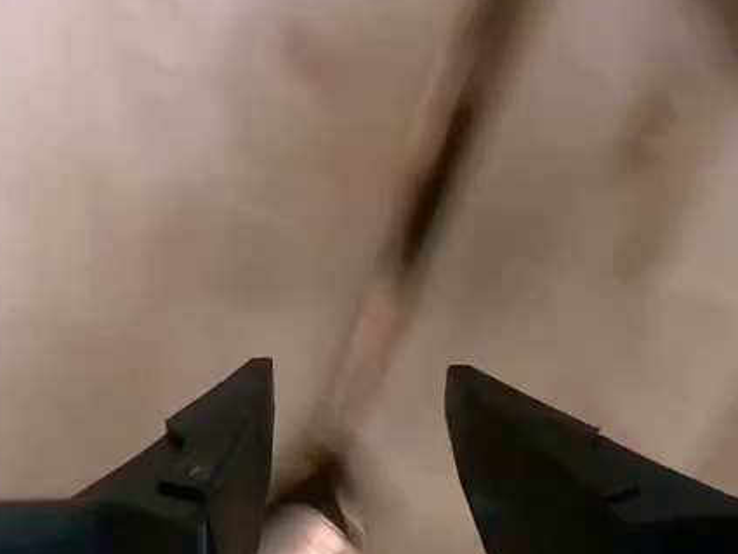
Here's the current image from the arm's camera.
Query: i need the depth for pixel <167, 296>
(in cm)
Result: 11.9
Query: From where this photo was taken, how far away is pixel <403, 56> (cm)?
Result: 11.0
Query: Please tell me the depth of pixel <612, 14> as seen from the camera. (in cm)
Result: 11.4
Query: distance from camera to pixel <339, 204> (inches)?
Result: 4.6
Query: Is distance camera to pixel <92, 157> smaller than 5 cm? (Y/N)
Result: N
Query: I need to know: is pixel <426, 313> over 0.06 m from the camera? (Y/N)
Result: Y
